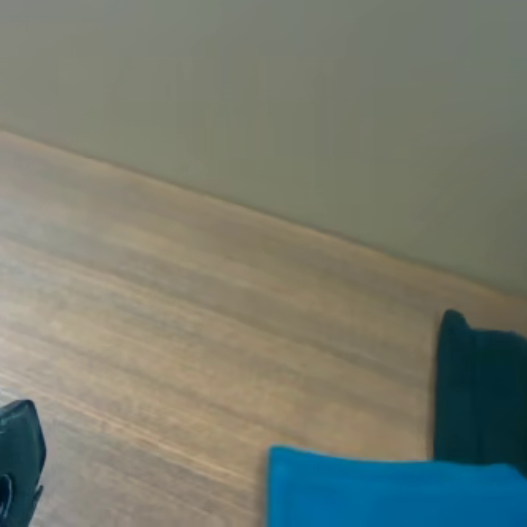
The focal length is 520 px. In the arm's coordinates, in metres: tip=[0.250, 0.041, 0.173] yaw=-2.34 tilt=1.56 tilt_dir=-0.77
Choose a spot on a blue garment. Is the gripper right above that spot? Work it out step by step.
Blue garment: at (402, 494)
Where the gripper would land: below the image
Error right in the image ~ 0.101 m
Error up in the image ~ 0.136 m
Image right, in the arm's axes = (cos(yaw), sin(yaw)) = (cos(-2.34), sin(-2.34)) = (-0.696, -0.718)
Image up, in the arm's axes = (-sin(yaw), cos(yaw)) = (0.718, -0.696)
Move = error right * image right + error up * image up = 0.101 * (-0.696, -0.718) + 0.136 * (0.718, -0.696) = (0.027, -0.167) m
Goal = tip + move = (0.250, 0.041) + (0.027, -0.167) = (0.277, -0.126) m
Distance to move = sqrt(0.027**2 + (-0.167)**2) = 0.169 m
Lined up (within 0.02 m)? 0.169 >= 0.02, so no
